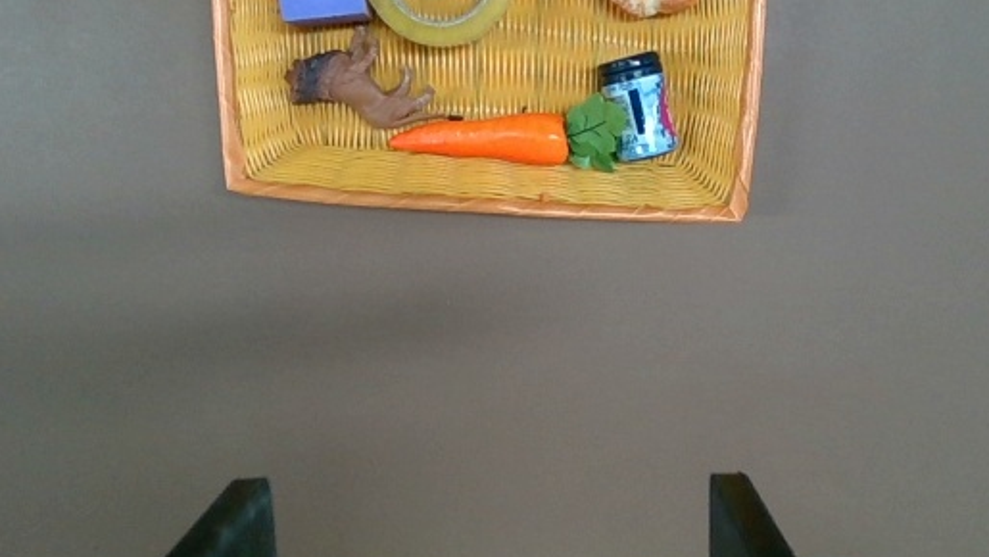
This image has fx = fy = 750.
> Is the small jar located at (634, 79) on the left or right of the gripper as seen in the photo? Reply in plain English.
To bring the tool in line with the small jar located at (634, 79), nudge it right.
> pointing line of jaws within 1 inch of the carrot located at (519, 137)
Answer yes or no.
no
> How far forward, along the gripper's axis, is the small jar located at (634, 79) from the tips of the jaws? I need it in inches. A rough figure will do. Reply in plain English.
The axial distance from the jaws to the small jar located at (634, 79) is 16 inches.
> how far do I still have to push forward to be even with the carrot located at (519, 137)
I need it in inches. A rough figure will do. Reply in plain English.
The fingertips would come level with the carrot located at (519, 137) after a forward move of 17 inches.
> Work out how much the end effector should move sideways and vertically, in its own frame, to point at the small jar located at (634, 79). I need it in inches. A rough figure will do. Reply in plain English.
To center the small jar located at (634, 79) on the tool axis, the gripper moves 3 inches right and 5 inches up.
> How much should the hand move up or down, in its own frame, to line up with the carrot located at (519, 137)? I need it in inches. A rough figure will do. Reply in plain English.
The gripper's vertical error to the carrot located at (519, 137), expressed in its own frame, is 3 inches up.
